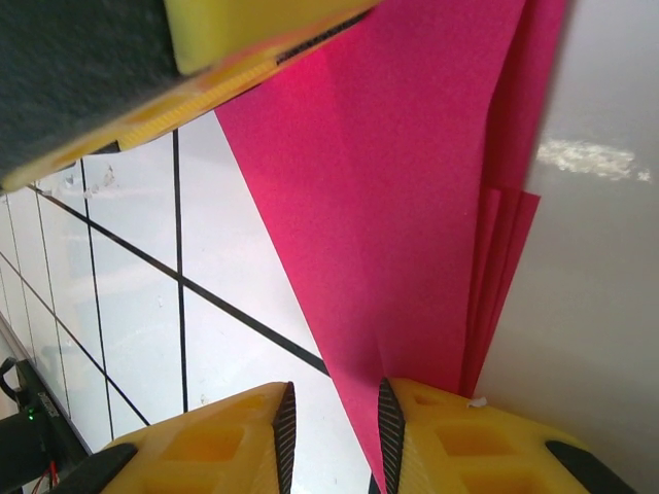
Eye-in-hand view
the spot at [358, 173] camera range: 3.6in
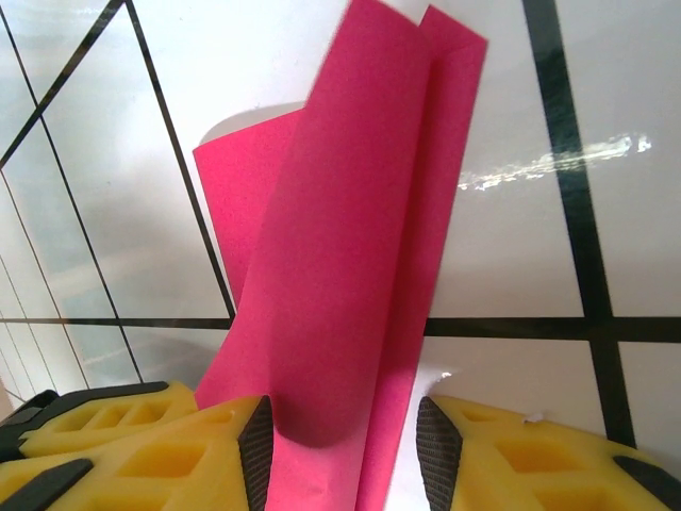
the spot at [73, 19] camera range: 5.4in
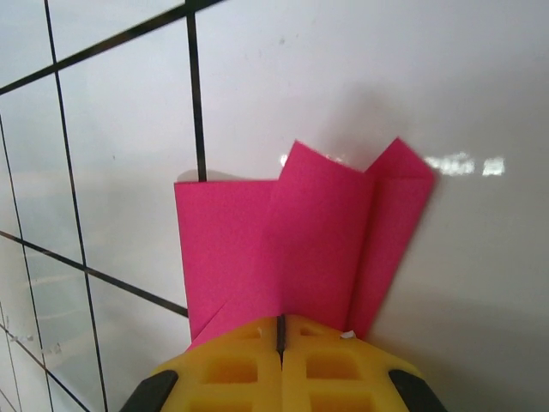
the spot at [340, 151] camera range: 3.0in
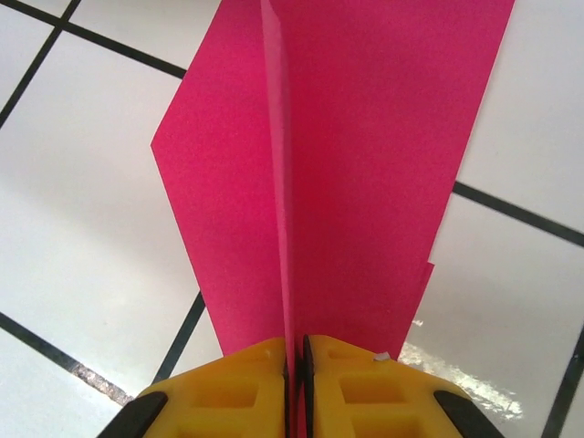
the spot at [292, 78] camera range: 4.6in
